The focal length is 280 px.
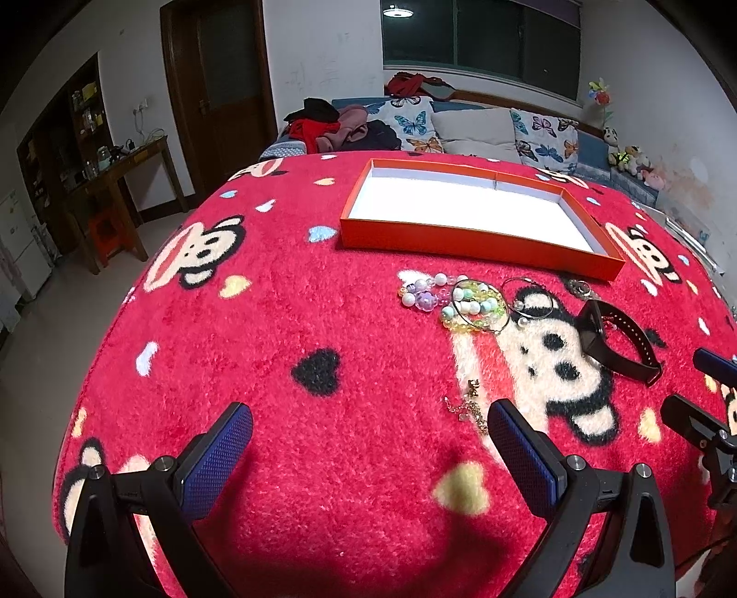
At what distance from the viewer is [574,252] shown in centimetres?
20.8

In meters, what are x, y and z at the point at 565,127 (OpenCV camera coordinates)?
(1.393, -1.371, 1.283)

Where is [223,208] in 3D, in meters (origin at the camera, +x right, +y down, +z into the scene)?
(-0.214, -0.165, 0.354)

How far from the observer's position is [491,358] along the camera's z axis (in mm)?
171

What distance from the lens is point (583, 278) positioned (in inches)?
9.03

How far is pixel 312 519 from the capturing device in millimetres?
113

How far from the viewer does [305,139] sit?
116.9 cm

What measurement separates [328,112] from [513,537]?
1706mm

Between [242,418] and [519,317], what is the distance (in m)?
0.19

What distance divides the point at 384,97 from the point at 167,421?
212.8 centimetres

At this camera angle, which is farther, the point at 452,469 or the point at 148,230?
the point at 148,230

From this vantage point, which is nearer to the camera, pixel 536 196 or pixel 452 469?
pixel 452 469

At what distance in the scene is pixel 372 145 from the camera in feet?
4.20

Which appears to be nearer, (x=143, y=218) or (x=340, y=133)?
(x=340, y=133)

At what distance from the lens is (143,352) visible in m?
0.18

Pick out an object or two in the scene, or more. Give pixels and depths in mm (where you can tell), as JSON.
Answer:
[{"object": "blanket", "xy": [285, 322], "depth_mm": 199}, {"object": "small gold chain", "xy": [470, 407]}, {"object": "black wristband", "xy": [617, 340]}, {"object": "wooden side table", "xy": [120, 169]}]

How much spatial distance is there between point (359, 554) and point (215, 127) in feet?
8.65

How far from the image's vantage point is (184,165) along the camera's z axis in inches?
69.38
